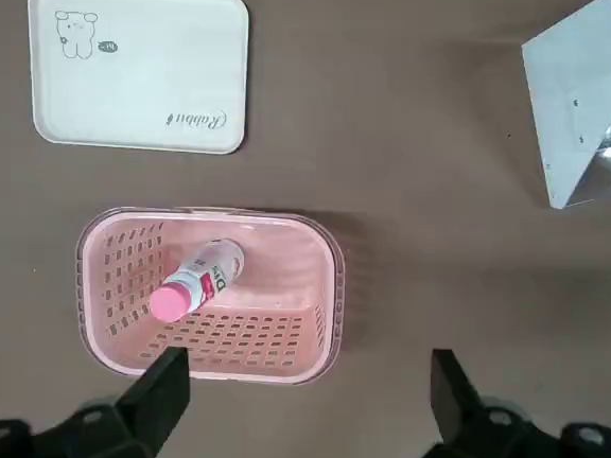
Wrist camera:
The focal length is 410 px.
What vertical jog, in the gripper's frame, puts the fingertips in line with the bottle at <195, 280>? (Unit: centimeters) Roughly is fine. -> 5 cm down
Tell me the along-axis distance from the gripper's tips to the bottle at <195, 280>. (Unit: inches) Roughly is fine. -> 12 in
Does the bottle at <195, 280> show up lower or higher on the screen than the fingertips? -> higher
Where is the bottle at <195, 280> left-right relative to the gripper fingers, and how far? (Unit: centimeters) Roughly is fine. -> 15 cm to the left
